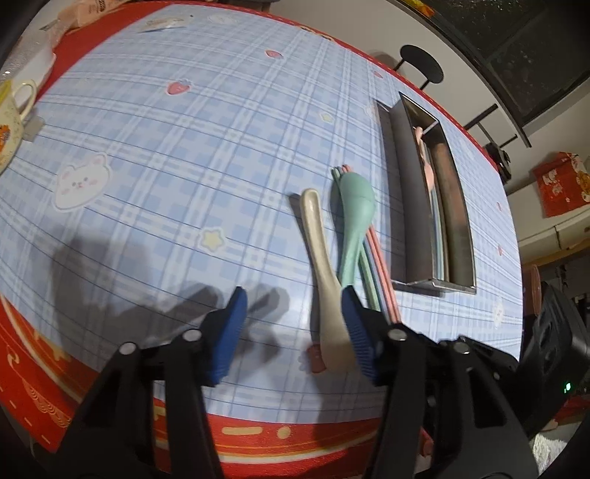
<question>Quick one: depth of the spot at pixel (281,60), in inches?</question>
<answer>9.9 in.</answer>
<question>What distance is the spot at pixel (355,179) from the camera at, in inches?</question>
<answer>7.7 in.</answer>
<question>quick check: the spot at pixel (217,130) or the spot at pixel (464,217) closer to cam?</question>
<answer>The spot at pixel (217,130).</answer>
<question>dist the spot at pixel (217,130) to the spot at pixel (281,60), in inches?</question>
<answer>6.9 in.</answer>
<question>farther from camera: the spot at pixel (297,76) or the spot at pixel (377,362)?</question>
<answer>The spot at pixel (297,76).</answer>
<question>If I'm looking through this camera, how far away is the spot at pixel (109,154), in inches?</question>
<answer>5.4 in.</answer>
